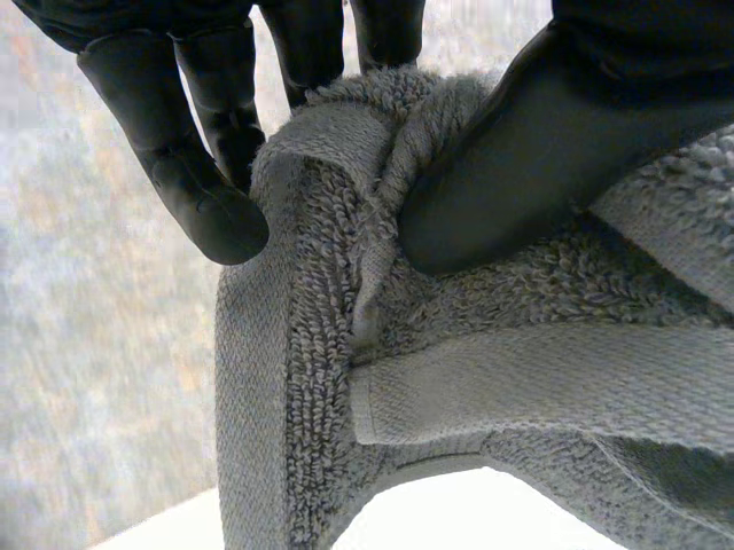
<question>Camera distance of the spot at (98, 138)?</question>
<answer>Approx. 54.5 centimetres</answer>
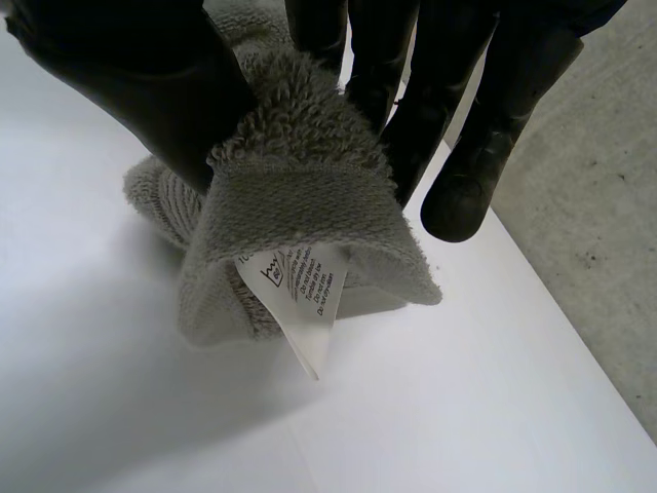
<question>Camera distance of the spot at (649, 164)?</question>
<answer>Approx. 52.7 centimetres</answer>
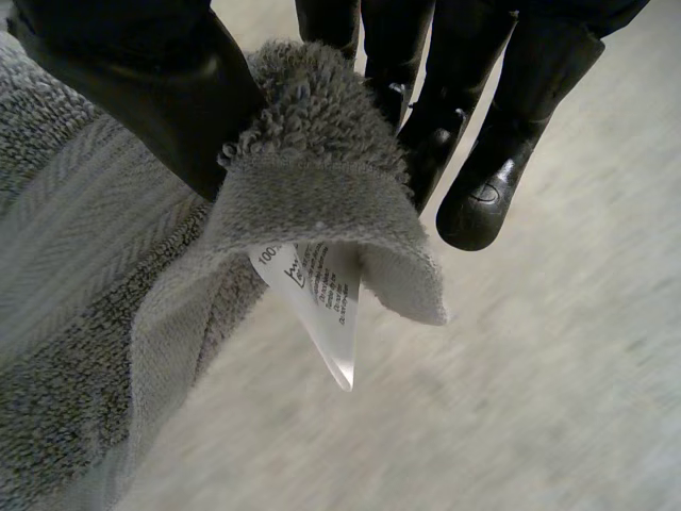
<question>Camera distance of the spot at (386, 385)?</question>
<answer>Approx. 55.3 centimetres</answer>
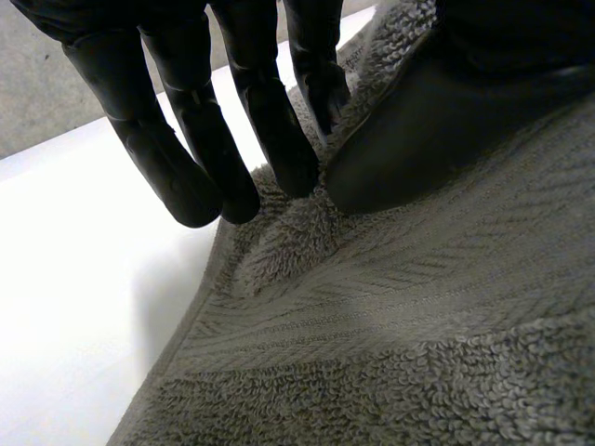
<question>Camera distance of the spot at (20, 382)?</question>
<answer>Approx. 19.4 centimetres</answer>
